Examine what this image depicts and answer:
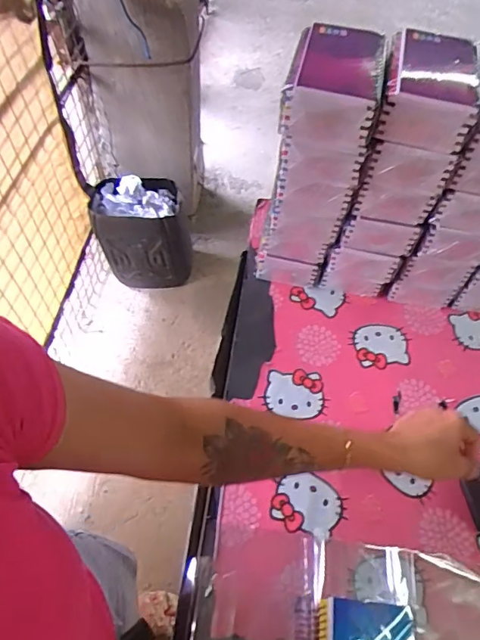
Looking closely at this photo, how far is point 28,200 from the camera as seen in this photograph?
49.73 inches

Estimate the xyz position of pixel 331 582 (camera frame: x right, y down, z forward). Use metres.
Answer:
(0.103, 0.293, 0.540)

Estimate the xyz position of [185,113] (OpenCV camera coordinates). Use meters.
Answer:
(-0.176, -0.673, 1.572)

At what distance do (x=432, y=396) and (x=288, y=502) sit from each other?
25.4 cm

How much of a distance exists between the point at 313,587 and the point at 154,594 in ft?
3.124

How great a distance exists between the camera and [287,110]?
1.637ft

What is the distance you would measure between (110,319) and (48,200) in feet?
1.821

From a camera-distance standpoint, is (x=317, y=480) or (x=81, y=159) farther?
(x=81, y=159)

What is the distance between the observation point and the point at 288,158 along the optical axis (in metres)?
0.551

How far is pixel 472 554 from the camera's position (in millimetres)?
563

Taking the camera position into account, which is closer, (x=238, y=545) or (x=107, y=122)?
(x=238, y=545)

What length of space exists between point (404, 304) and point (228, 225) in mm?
1400

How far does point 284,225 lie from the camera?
0.662m

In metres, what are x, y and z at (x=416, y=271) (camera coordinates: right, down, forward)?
(0.254, -0.070, 0.696)

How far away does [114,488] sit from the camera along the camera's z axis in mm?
1466

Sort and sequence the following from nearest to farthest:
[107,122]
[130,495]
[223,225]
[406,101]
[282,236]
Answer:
[406,101]
[282,236]
[130,495]
[107,122]
[223,225]

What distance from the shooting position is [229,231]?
6.713 ft

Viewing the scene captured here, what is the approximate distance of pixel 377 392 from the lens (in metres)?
0.670

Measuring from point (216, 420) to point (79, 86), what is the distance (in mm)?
1443

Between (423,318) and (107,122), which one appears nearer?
(423,318)

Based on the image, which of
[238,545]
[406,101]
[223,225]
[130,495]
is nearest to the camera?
[406,101]

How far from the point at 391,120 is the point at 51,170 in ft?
3.655

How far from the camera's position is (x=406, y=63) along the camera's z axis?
1.834 feet
